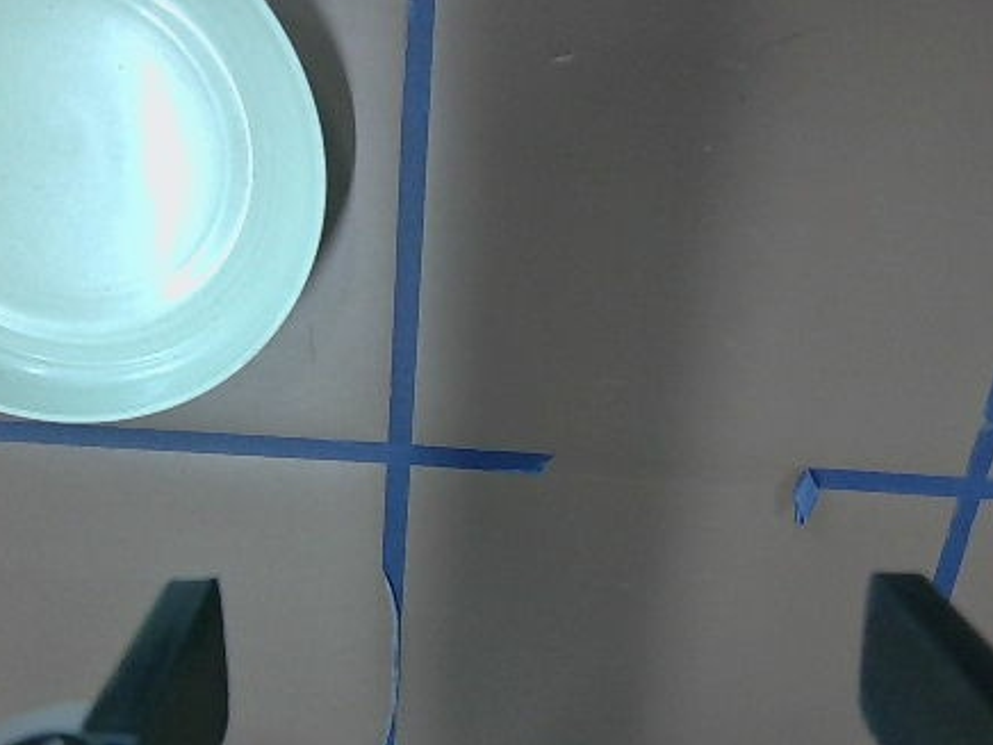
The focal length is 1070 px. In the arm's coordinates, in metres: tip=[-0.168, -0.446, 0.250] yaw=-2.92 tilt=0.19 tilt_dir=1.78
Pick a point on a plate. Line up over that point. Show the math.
Plate: pixel (33, 117)
Going straight down, the gripper lands at: (509, 186)
Error right in the image ≈ -0.170 m
Error up in the image ≈ 0.029 m
Image right, in the arm's axes = (cos(yaw), sin(yaw)) = (cos(-2.92), sin(-2.92)) = (-0.976, -0.220)
Image up, in the arm's axes = (-sin(yaw), cos(yaw)) = (0.220, -0.976)
Move = error right × image right + error up × image up = -0.170 × (-0.976, -0.220) + 0.029 × (0.220, -0.976) = (0.172, 0.009) m
Goal = tip + move = (-0.168, -0.446) + (0.172, 0.009) = (0.004, -0.437) m
Length of the move = √(0.172² + 0.009²) = 0.172 m
Lined up already (within 0.02 m)? 0.172 ≥ 0.02, so no
